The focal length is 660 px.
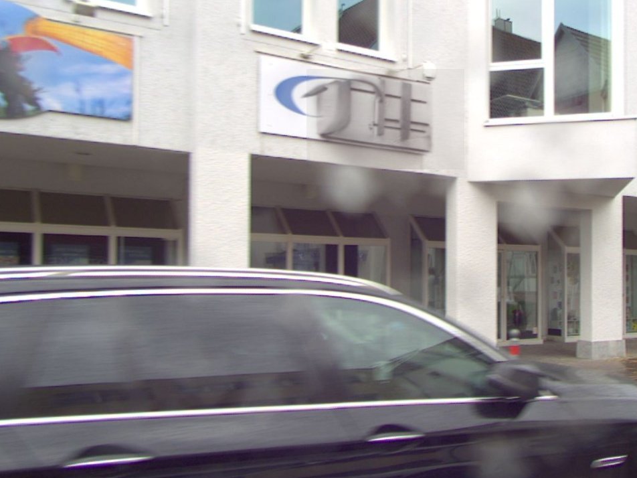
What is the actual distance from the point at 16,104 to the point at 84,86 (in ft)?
2.51

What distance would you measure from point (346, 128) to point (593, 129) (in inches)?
146

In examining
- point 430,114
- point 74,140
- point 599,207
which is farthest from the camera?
point 599,207

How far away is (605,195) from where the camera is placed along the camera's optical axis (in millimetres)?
11577

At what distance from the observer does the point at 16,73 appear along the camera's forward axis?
7605 millimetres

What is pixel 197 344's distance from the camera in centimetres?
338

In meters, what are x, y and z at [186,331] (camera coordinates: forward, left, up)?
(3.61, 0.71, -0.48)

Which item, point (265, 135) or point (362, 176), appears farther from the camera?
point (362, 176)

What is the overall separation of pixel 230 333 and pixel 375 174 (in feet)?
28.2

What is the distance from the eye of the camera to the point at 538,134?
977 centimetres

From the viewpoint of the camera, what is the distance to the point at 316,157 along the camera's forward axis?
364 inches

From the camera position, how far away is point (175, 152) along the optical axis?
925 centimetres

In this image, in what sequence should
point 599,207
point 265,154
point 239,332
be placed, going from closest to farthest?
point 239,332 → point 265,154 → point 599,207

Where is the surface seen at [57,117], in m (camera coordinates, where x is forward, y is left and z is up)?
(7.73, 2.91, 1.30)

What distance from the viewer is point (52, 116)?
7.70m

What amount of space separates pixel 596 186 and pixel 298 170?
5.25 meters

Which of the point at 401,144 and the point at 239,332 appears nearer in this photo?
the point at 239,332

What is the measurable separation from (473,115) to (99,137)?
540 centimetres

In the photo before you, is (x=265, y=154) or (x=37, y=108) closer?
(x=37, y=108)

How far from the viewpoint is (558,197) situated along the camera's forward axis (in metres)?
11.0

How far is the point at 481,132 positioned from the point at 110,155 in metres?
5.46

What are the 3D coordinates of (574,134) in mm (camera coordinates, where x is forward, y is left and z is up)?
(9607, -3820, 1501)

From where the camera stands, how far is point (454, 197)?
10043mm
